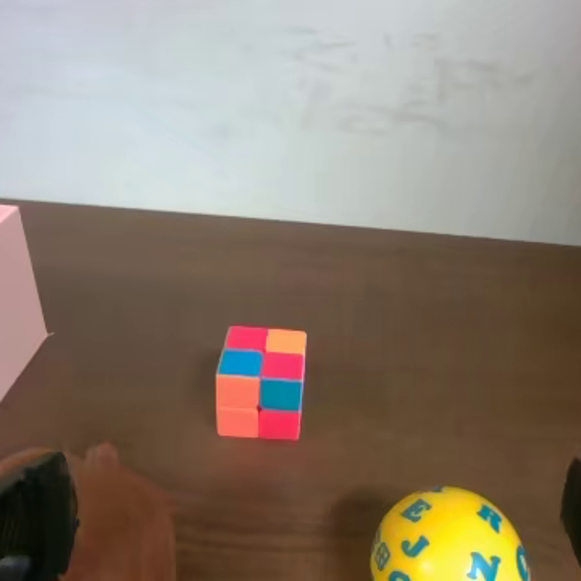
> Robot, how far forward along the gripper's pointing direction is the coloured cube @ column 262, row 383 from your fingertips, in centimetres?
18.2
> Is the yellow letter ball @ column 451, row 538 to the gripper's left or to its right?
right
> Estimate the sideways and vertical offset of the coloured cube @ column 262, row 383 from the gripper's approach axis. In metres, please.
0.038 to the left, 0.105 down
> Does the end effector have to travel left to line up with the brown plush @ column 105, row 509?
Yes.
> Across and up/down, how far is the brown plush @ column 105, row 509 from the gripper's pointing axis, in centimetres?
11.7 to the left, 14.8 down
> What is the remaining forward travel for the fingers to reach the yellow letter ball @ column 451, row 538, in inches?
3.0
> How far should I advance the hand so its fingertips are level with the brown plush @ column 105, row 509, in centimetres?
12.8
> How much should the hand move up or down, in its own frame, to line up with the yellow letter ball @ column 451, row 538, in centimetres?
10.5 down
